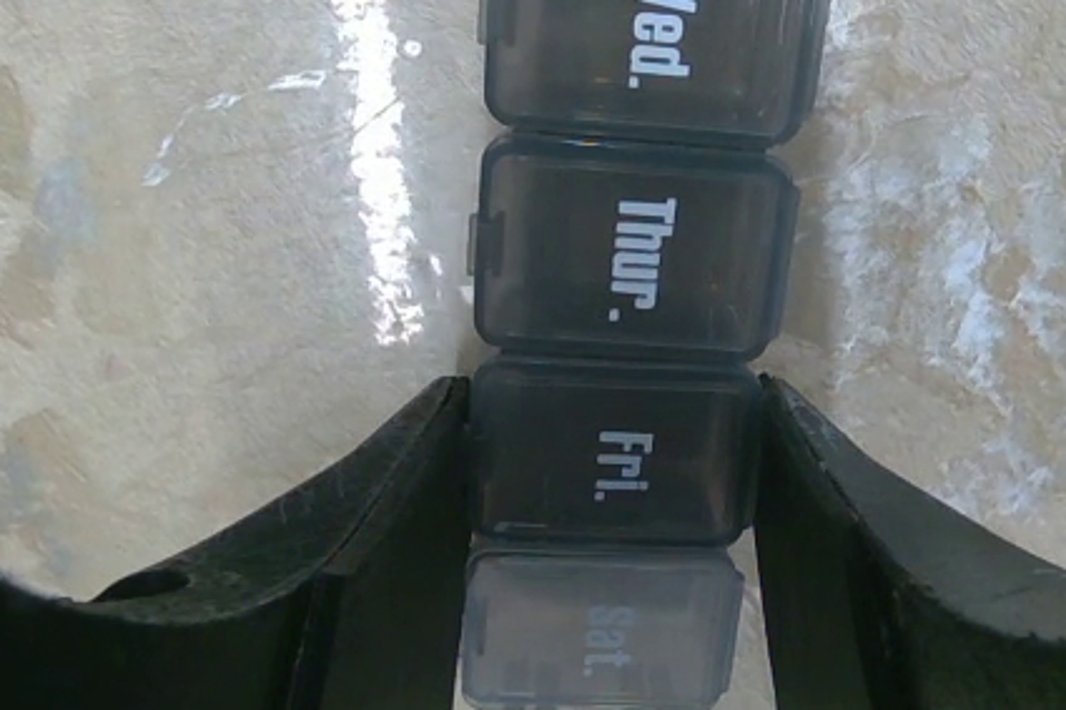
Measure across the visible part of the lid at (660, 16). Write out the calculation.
Real size: about 4.0 cm
Edges: (486, 1), (824, 32)
Apparent size = sqrt((824 - 486)^2 + (32 - 1)^2) = 339 px
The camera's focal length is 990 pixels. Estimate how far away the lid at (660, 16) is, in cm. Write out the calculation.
Depth = focal length * real size / apparent size = 990 * 4.0 / 339 = 11.7 cm
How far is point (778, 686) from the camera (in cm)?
12.3
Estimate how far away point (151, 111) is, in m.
0.142
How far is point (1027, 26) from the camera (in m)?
0.137
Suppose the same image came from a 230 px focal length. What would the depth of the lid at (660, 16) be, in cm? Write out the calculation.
Depth = focal length * real size / apparent size = 230 * 4.0 / 339 = 2.7 cm
